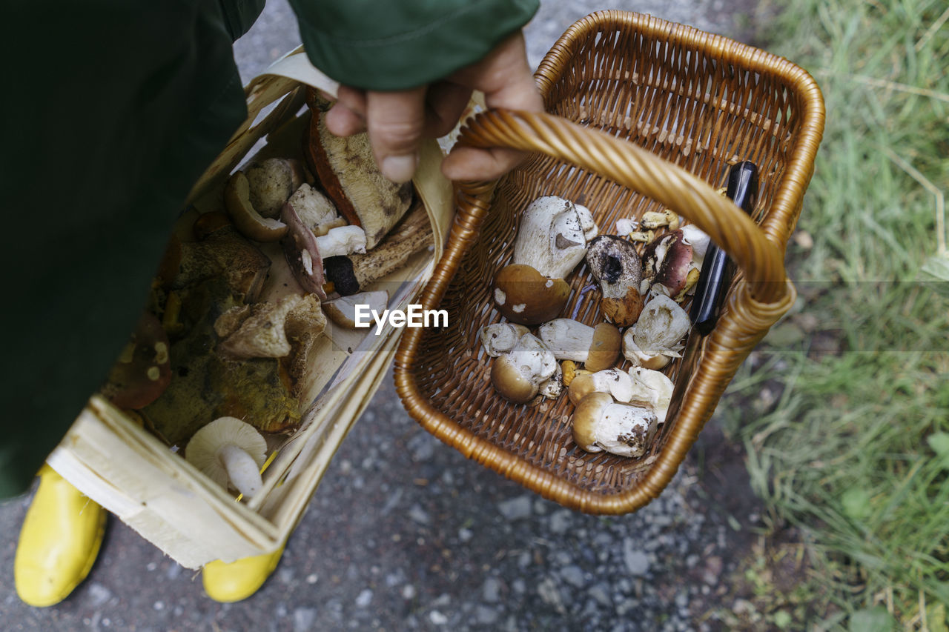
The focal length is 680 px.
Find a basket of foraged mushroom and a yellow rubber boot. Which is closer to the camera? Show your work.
Basket of foraged mushroom: at (258, 331), depth ≈ 50.2 cm
Yellow rubber boot: at (57, 541), depth ≈ 71.5 cm
Comparison: 50.2 < 71.5
Closer to the camera: basket of foraged mushroom
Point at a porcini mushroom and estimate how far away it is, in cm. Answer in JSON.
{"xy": [141, 367], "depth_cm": 43.8}
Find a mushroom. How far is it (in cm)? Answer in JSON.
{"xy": [302, 253], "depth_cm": 56.1}
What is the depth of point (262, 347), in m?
0.505
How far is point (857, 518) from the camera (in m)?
0.763
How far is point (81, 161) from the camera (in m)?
0.356
